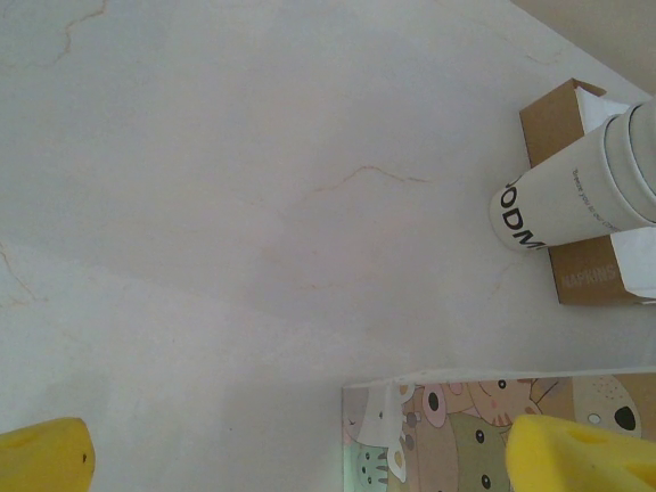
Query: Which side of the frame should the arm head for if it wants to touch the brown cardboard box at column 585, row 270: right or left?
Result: right
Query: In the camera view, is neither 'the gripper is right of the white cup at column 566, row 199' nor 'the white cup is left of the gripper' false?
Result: no
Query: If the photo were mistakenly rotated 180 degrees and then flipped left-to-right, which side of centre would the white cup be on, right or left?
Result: right
